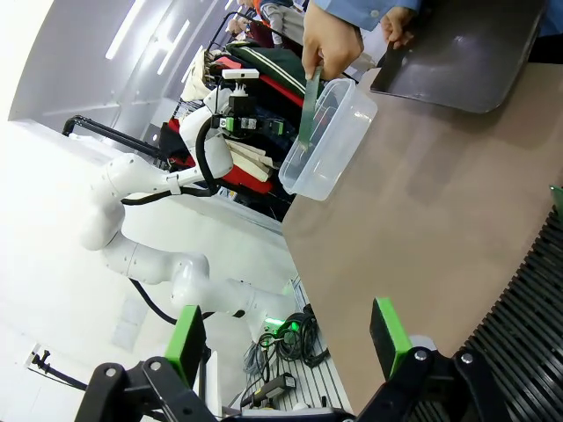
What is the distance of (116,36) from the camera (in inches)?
99.47

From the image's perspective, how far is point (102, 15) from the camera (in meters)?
2.00

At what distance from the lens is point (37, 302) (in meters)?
1.95

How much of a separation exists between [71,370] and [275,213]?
2.34 m

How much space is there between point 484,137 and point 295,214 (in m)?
0.65

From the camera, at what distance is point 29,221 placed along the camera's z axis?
5.647 ft

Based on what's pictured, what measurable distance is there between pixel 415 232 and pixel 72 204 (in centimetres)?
203.0

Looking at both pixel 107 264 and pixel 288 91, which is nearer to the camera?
pixel 107 264

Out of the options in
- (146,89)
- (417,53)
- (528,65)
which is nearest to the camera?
(528,65)

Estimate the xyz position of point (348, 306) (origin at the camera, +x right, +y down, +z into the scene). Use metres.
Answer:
(0.119, 0.158, 0.547)

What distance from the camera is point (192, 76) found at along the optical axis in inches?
71.51

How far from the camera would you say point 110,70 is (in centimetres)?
287.8

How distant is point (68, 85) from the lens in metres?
2.14

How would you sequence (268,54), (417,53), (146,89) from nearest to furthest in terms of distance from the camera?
(417,53) → (268,54) → (146,89)

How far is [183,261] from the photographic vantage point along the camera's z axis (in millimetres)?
913

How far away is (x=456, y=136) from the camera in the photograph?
456 mm

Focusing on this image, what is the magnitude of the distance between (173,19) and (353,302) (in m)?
4.77

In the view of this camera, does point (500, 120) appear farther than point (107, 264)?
No

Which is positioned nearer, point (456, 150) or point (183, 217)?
point (456, 150)

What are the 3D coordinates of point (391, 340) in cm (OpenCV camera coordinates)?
(4.0, 4.5, 10.7)

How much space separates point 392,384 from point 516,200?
1.135 ft

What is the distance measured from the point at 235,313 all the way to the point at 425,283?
2.219 feet

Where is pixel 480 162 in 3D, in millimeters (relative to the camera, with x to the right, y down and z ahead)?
(284, -80, 389)
